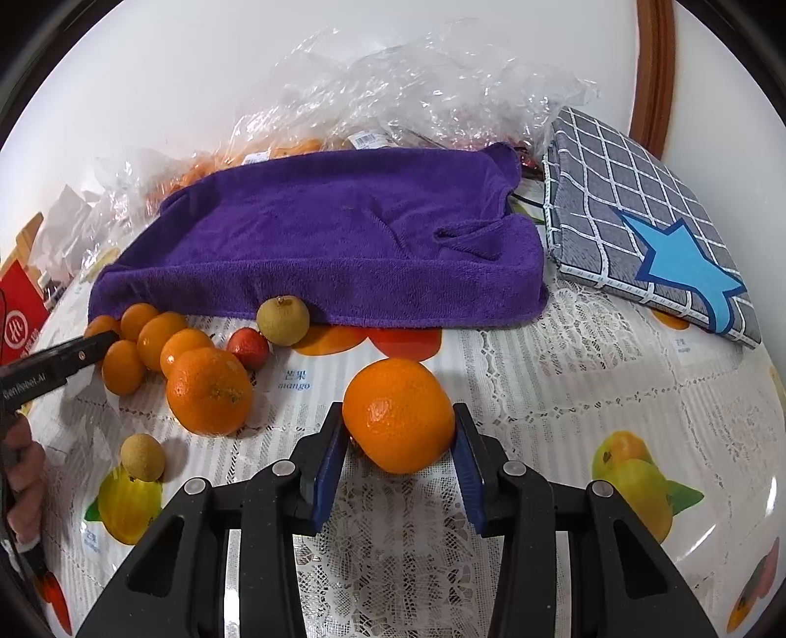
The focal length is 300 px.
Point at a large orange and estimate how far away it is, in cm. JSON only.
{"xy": [397, 412], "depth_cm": 9.2}
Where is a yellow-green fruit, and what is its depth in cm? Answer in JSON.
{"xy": [282, 317], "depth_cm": 14.1}
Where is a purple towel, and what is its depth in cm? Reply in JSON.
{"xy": [386, 238], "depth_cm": 20.2}
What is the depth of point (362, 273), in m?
0.140
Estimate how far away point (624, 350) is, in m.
0.141
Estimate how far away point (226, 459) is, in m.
0.114
